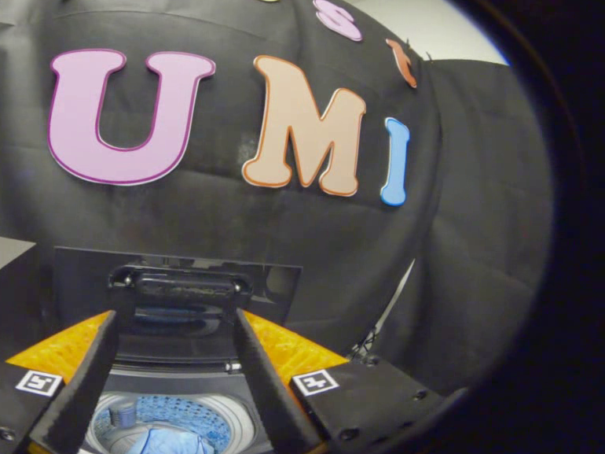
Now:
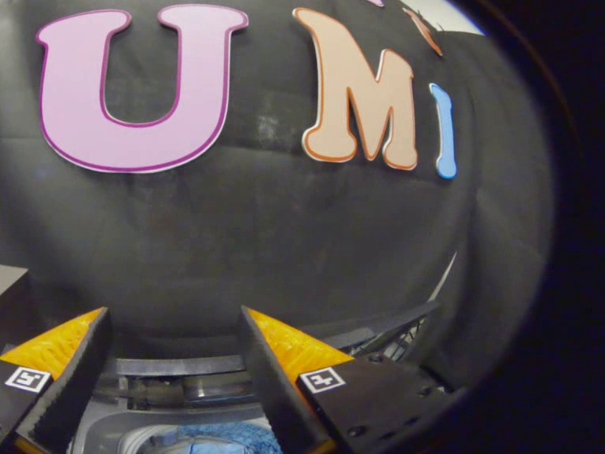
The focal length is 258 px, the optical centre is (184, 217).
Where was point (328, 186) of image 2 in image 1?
[265, 207]
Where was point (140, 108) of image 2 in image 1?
[124, 135]
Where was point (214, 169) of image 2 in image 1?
[175, 187]
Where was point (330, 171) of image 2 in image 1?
[269, 194]
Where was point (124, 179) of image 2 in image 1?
[107, 188]
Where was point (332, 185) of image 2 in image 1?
[270, 205]
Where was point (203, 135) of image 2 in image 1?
[168, 161]
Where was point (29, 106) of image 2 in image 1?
[39, 123]
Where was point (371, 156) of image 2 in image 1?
[306, 184]
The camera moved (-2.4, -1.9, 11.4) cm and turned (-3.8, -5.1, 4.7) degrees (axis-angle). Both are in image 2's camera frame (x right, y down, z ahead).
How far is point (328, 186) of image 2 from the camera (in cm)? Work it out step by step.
In image 1: (265, 207)
Lens distortion: too large to triangulate
Depth ≈ 34.8 cm
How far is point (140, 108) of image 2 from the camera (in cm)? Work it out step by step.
In image 1: (124, 135)
Lens distortion: too large to triangulate
Depth ≈ 30.0 cm
